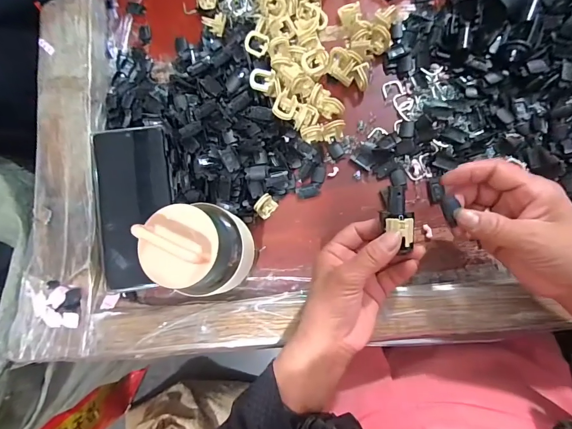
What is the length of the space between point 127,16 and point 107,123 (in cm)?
14.1

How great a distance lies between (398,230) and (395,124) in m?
0.139

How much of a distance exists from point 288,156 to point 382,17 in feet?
0.558

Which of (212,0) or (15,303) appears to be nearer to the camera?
(15,303)

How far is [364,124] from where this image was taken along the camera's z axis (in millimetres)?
346

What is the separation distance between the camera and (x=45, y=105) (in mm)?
355

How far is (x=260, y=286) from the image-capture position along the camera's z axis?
1.106ft

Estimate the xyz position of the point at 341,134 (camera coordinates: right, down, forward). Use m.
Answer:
(0.057, -0.083, 0.347)

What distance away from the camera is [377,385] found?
0.325 meters

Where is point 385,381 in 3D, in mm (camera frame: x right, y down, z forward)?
(96, 161, 326)

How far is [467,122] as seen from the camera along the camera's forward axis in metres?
0.324

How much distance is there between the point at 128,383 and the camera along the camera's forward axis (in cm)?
94.7

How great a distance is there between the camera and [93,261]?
13.13 inches

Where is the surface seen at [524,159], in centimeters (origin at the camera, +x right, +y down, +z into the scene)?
(22.0, -5.1, 31.3)

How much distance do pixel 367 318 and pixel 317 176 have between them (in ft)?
0.478

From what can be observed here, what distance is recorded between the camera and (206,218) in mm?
240

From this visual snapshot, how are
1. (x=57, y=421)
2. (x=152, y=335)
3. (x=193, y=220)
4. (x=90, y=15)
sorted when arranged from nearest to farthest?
1. (x=193, y=220)
2. (x=152, y=335)
3. (x=90, y=15)
4. (x=57, y=421)

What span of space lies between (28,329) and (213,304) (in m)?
0.195

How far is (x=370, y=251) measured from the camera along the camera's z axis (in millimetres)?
252

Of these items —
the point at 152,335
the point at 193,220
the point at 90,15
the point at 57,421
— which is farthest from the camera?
the point at 57,421

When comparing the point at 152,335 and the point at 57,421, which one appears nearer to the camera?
the point at 152,335

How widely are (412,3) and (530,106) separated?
16.2 cm
